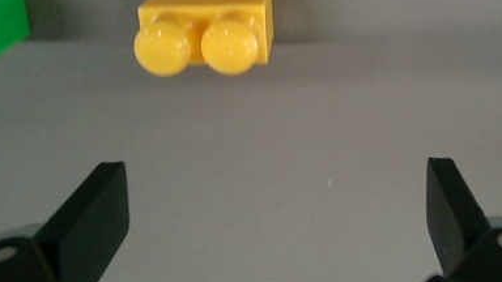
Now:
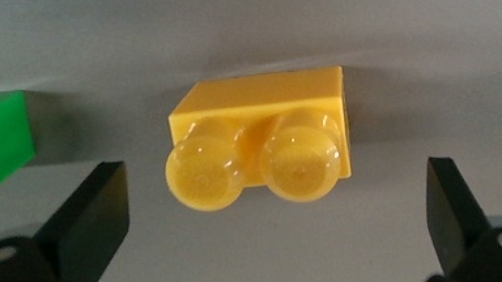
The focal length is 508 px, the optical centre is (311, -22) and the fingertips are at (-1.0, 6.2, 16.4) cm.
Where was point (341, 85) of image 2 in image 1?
out of view
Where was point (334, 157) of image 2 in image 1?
[254, 46]
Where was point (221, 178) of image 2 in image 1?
[173, 54]
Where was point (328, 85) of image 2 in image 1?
out of view
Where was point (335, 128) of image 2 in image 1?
[258, 27]
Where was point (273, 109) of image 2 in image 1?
[215, 9]
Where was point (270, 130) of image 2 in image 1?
[211, 23]
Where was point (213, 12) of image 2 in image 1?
out of view
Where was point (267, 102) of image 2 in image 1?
[211, 4]
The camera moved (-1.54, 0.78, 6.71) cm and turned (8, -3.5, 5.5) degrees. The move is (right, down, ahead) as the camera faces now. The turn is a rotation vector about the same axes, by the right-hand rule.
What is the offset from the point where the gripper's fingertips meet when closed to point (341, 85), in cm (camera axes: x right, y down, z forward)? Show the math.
Match in image 1: out of view, so can't triangulate
Depth ≈ 20.1 cm
Right of the camera = (x - centre x) · depth / focal length = (341 - 311) · 20.1 / 508 = 1.2 cm
Down from the camera = (y - centre y) · depth / focal length = (85 - (-22)) · 20.1 / 508 = 4.2 cm
Offset = (right, down, depth) - fingertips = (1.2, 4.2, 20.1) - (-1.0, 6.2, 16.4) = (2.2, -2.0, 3.7) cm
Between the fingers? no
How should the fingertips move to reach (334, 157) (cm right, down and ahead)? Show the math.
Match in image 1: (254, 46)
Lens distortion: small
Without the rotation = (254, 46) rotated by (-8, 3.5, -5.5) degrees = (294, 123)
Shift in x = 294 - 334 = -40 px
Pixels from centre = 294 - 311 = -17 px
Depth = (focal length · move right - pixels from centre · move ahead) / shift = (508 · (-1.54) - (-17) · 6.71) / (-40) = (-782.32 - (-114.07)) / (-40) = -668.25 / (-40) = 16.7 cm
Right of the camera = (x - centre x) · depth / focal length = (334 - 311) · 16.7 / 508 = 0.8 cm
Down from the camera = (y - centre y) · depth / focal length = (157 - (-22)) · 16.7 / 508 = 5.9 cm
Offset = (right, down, depth) - fingertips = (0.8, 5.9, 16.7) - (-1.0, 6.2, 16.4) = (1.8, -0.3, 0.3) cm
Between the fingers? yes
